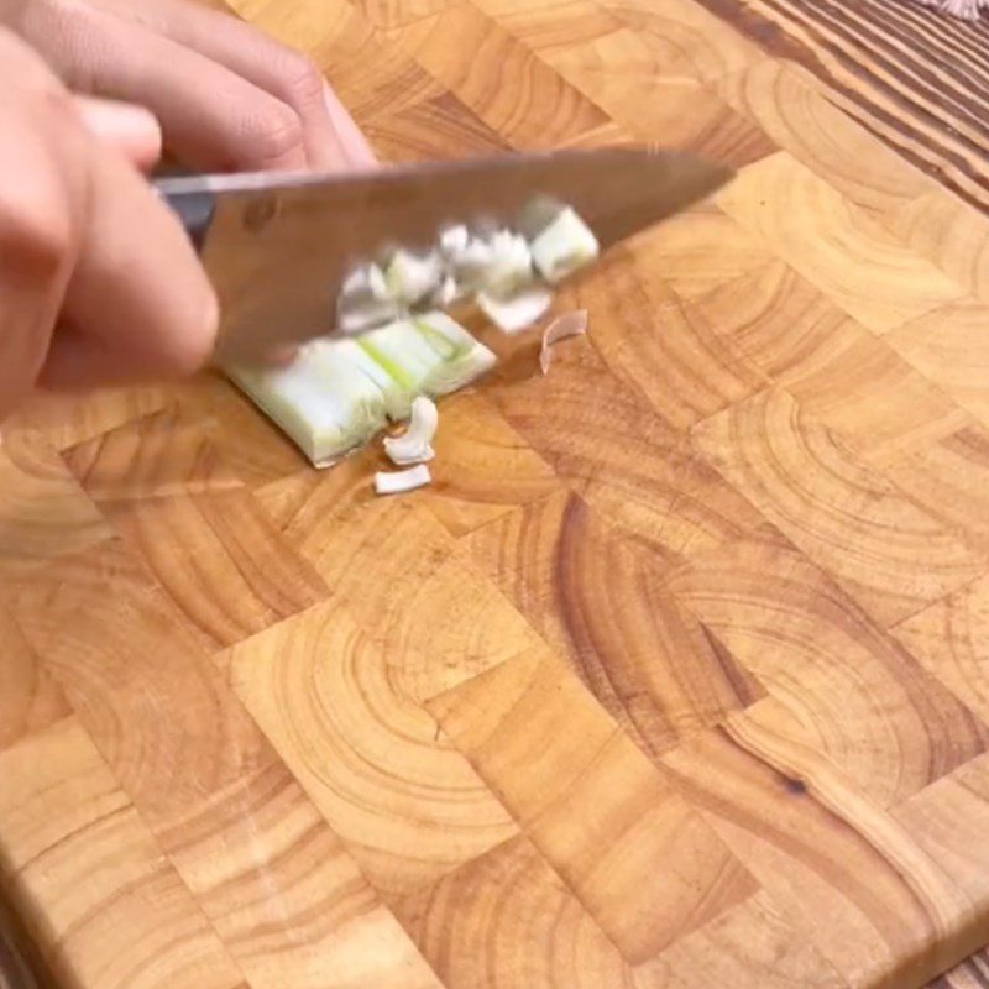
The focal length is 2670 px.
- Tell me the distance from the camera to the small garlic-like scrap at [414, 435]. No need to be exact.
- The camera is separated from the small garlic-like scrap at [414, 435] by 78 cm.
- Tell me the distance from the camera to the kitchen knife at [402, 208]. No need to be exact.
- The camera is separated from the kitchen knife at [402, 208] by 73 cm.
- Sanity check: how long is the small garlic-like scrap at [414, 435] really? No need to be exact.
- In the real world, the longest dimension of the small garlic-like scrap at [414, 435] is about 2 cm.
